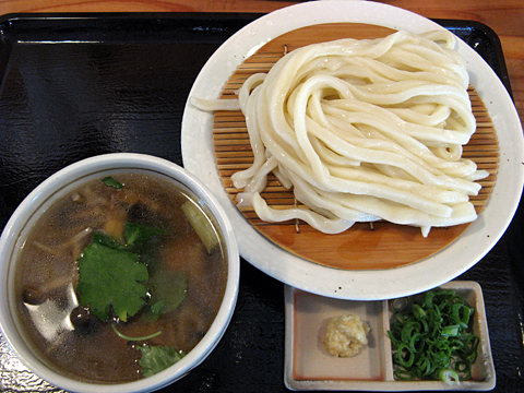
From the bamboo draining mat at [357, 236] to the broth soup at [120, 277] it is 18.0 cm.
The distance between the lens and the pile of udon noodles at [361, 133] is 39.0 cm.
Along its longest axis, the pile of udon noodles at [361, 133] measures 21.1 cm.
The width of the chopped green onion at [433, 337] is 6.5 cm.
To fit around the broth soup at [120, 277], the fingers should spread 12.1 cm.
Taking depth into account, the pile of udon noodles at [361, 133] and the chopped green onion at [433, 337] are 15.9 cm apart.
